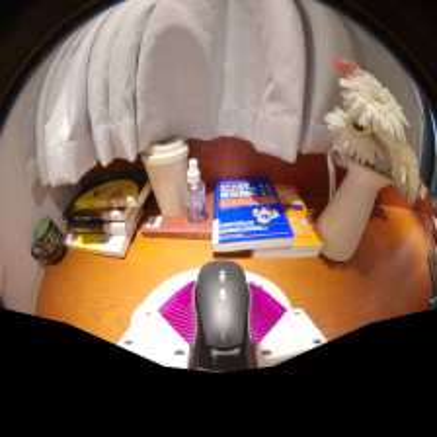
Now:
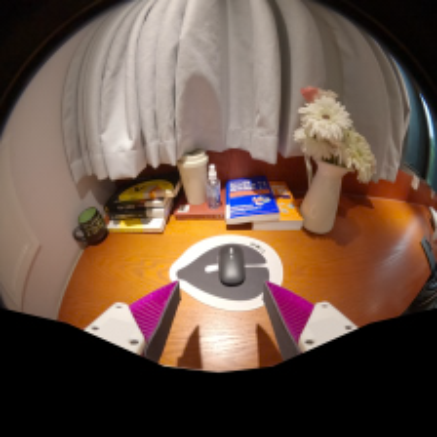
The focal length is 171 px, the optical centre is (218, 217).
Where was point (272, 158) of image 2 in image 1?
[290, 153]
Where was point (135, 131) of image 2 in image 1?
[74, 112]
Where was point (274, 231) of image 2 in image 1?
[280, 260]
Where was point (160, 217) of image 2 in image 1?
[121, 235]
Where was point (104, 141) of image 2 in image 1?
[46, 133]
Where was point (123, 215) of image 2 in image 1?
[80, 229]
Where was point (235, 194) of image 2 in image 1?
[227, 203]
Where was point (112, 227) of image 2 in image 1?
[69, 243]
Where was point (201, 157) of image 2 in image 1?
[177, 147]
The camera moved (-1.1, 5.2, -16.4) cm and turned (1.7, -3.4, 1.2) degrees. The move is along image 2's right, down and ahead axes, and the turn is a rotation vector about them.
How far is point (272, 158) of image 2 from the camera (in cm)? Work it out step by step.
In image 1: (290, 153)
Lens distortion: too large to triangulate
Depth by eye ≈ 38.5 cm
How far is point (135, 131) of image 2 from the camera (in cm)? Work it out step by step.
In image 1: (74, 112)
Lens distortion: too large to triangulate
Depth by eye ≈ 31.1 cm
